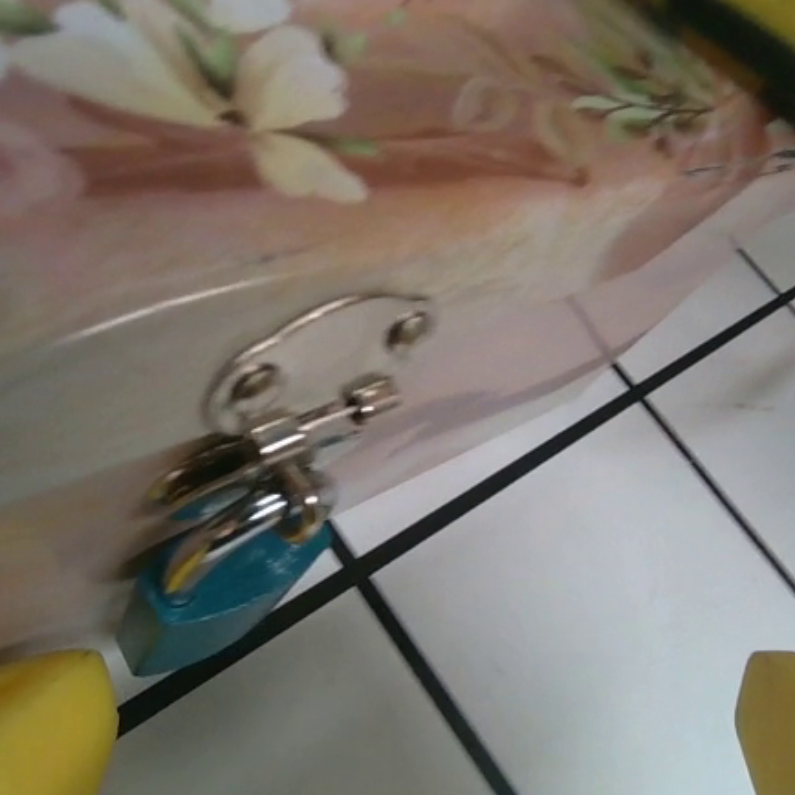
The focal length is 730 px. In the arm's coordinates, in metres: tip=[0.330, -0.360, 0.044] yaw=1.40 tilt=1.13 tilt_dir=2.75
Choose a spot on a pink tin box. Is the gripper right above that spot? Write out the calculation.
Pink tin box: pixel (110, 217)
Where the gripper would land: (338, 738)
Error right in the picture ≈ -0.047 m
Error up in the picture ≈ 0.011 m
Picture right, in the arm's axes = (cos(yaw), sin(yaw)) = (cos(1.40), sin(1.40)) = (0.170, 0.985)
Picture up, in the arm's axes = (-sin(yaw), cos(yaw)) = (-0.985, 0.170)
Move = error right × picture right + error up × picture up = -0.047 × (0.170, 0.985) + 0.011 × (-0.985, 0.170) = (-0.019, -0.044) m
Goal = tip + move = (0.330, -0.360) + (-0.019, -0.044) = (0.311, -0.404) m
Length of the move = √((-0.019)² + (-0.044)²) = 0.048 m
Lined up (within 0.02 m)? 0.048 ≥ 0.02, so no
